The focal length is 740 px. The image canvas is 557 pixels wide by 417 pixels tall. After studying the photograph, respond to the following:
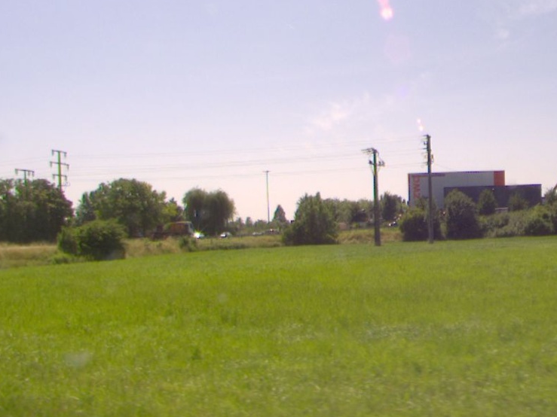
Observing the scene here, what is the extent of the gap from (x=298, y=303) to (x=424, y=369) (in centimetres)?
1226

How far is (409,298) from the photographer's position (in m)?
21.9

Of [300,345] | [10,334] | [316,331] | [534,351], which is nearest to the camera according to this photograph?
[534,351]

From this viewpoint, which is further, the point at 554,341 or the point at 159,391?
the point at 554,341

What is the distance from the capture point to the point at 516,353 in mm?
10928

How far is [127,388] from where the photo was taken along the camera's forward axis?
34.7 ft

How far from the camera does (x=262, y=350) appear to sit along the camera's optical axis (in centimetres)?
1299

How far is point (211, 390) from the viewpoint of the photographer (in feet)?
32.3

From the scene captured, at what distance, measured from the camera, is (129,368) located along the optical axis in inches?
478

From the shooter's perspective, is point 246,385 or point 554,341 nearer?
point 246,385

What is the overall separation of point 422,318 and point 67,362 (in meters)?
7.93

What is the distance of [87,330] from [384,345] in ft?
24.3

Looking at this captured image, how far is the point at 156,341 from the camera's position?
14.8 m

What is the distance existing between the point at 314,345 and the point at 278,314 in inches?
218

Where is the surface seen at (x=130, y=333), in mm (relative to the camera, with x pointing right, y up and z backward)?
(-2980, -2521, -16482)

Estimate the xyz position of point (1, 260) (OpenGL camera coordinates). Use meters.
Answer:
(-21.81, -4.21, -67.01)

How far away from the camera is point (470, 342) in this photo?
1196 cm

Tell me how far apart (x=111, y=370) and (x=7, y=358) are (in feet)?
8.53

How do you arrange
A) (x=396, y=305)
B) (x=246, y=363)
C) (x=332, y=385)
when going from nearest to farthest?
(x=332, y=385) → (x=246, y=363) → (x=396, y=305)

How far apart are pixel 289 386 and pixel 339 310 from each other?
10377 mm

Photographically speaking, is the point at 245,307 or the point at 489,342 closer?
the point at 489,342

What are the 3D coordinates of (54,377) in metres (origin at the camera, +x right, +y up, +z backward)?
(-3.07, -2.33, -11.41)

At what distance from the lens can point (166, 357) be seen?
527 inches
